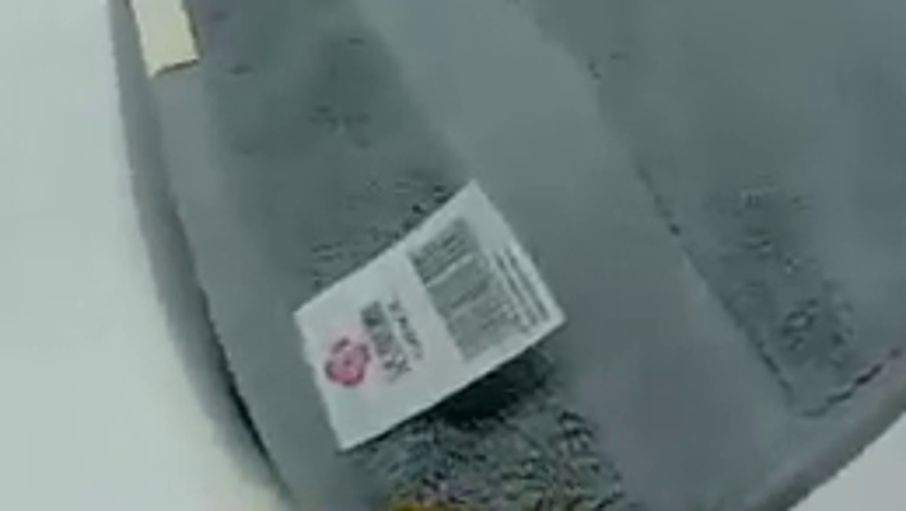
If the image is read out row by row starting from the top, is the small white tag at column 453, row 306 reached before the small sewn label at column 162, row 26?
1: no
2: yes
1
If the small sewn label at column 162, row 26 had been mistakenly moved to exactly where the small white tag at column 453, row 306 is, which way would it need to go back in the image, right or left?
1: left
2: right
1
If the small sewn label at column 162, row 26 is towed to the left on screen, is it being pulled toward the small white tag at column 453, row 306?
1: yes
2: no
2
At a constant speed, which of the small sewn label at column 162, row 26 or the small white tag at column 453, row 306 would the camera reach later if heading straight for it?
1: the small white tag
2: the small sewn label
2
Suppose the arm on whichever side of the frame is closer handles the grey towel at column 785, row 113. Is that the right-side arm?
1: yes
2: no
1
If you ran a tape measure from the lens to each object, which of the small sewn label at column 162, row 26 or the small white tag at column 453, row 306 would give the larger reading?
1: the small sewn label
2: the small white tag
1
